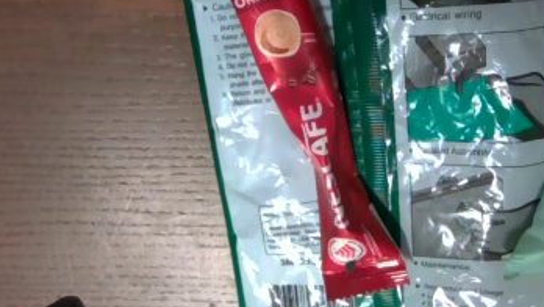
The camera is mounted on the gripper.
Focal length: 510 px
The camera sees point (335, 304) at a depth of 21 cm.
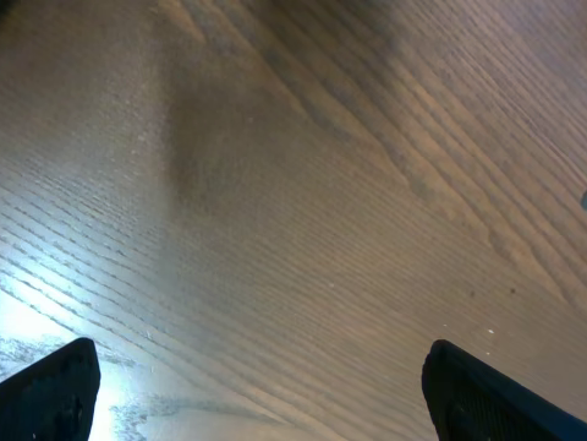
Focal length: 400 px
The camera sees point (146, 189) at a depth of 22 cm.
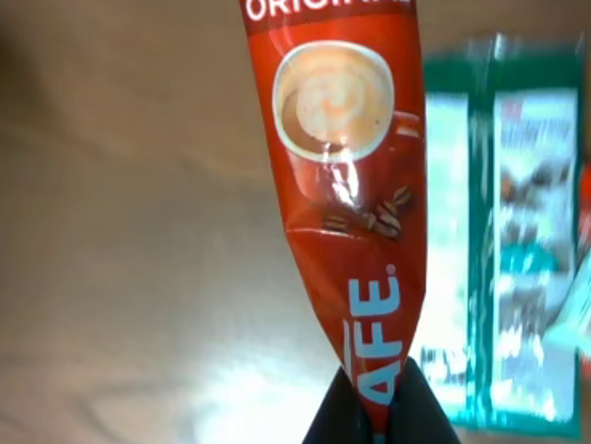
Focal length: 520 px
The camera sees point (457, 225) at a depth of 40 cm.
